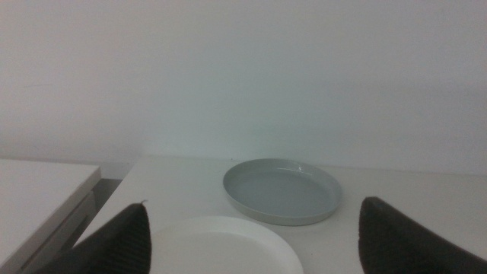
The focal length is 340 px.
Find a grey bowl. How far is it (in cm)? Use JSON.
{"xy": [281, 189], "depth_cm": 55.8}
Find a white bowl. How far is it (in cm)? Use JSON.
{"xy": [221, 247], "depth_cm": 41.5}
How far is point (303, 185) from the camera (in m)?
0.575
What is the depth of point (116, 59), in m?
0.600
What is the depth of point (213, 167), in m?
0.621
